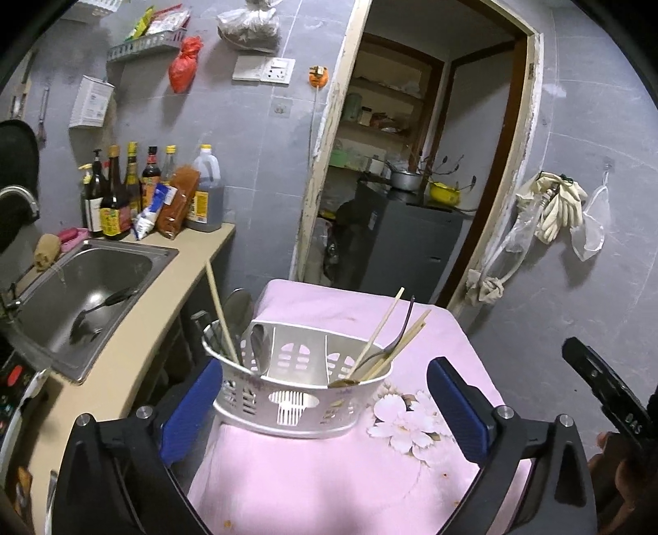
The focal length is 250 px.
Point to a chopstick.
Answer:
[220, 309]

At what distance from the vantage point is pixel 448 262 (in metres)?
1.346

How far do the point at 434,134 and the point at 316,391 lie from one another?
203.3 cm

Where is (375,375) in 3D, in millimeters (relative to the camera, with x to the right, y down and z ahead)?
(53, 93, 251)

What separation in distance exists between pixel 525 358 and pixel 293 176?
1020 mm

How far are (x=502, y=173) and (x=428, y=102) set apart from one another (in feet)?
4.142

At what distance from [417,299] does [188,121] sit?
1438 millimetres

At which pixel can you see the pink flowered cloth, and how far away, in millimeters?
(329,486), 222 millimeters

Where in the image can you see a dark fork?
(401,333)

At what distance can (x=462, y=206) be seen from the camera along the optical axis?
4.163ft

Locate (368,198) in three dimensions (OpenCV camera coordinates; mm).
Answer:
(238, -484, 1327)

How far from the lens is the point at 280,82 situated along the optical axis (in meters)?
0.533

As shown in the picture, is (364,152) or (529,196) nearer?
(529,196)

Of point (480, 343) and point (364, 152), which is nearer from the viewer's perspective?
point (480, 343)

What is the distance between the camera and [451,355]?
46.6cm

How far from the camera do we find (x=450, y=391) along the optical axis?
0.272 feet

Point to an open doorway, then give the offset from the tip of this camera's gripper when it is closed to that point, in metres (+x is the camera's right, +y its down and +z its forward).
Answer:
[411, 165], offset (0.686, -0.999, 1.635)

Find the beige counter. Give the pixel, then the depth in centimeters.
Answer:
(135,350), 29.5 centimeters

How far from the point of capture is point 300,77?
53.1cm

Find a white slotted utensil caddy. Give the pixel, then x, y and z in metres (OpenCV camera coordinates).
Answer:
(300, 391), at (-0.022, 0.093, 0.211)

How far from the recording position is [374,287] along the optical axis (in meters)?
1.361

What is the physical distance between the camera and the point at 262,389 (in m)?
0.212

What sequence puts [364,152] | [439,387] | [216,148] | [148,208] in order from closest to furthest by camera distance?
[439,387] < [148,208] < [216,148] < [364,152]
